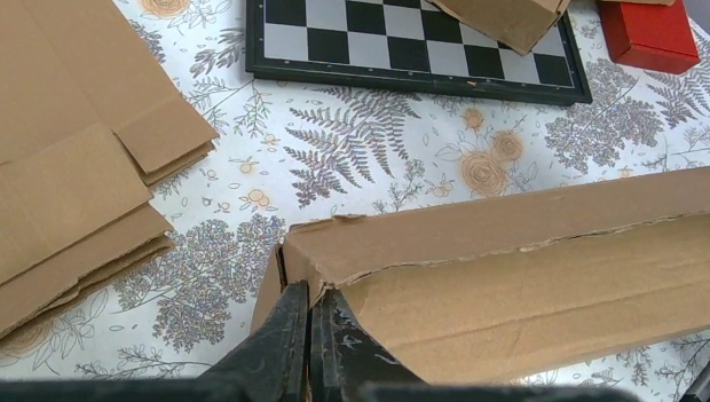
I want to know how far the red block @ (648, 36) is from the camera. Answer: 0.525 meters
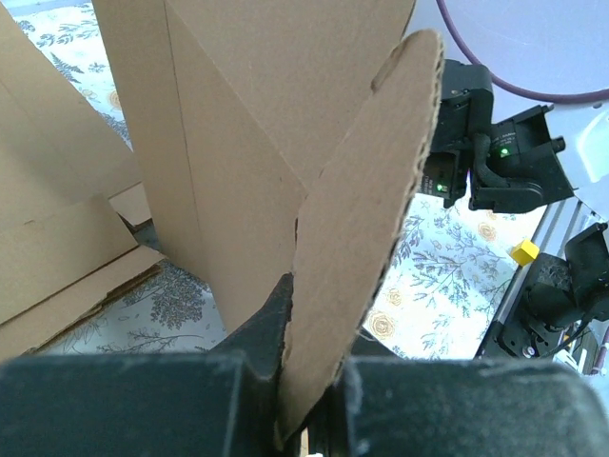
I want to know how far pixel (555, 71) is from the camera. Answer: 0.664 meters
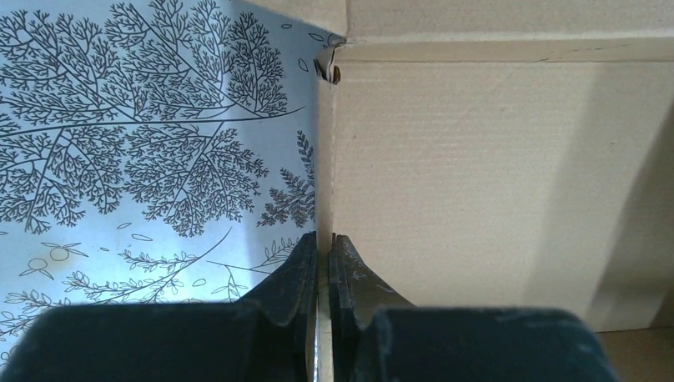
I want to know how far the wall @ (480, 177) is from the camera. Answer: 0.199 meters
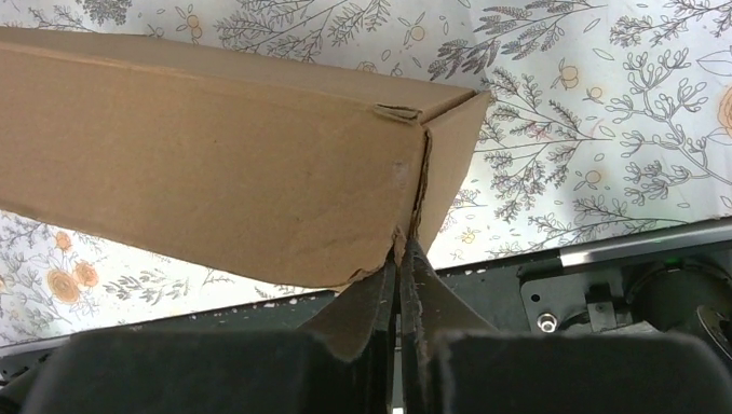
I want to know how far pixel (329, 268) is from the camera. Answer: 0.141 meters
